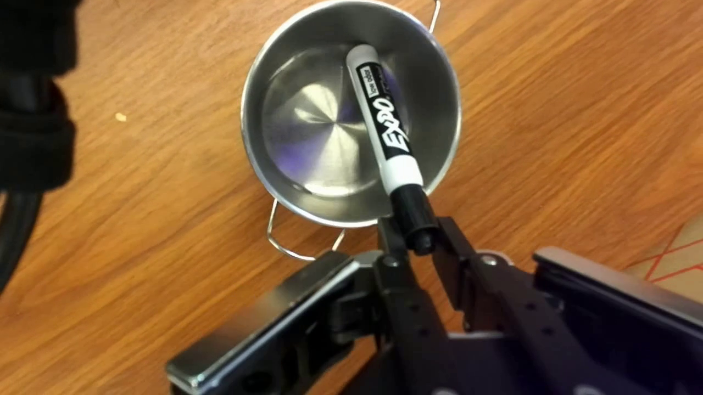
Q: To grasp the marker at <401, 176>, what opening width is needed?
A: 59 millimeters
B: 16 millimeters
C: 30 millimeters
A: B
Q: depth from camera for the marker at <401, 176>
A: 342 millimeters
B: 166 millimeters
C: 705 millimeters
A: B
